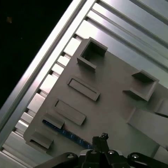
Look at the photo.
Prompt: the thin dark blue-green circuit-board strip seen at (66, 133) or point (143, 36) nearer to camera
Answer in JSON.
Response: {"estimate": "thin dark blue-green circuit-board strip seen at (66, 133)"}

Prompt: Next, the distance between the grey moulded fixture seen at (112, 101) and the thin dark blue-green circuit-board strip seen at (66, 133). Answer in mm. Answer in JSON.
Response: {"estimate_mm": 93}

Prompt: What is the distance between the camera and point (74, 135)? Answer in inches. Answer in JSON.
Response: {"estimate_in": 9.2}

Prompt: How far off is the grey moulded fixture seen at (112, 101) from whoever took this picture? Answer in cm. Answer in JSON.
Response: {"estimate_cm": 24.2}

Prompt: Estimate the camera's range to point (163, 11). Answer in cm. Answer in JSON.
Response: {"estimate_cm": 25.8}

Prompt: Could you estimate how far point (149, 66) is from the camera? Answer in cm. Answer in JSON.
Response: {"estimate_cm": 25.2}

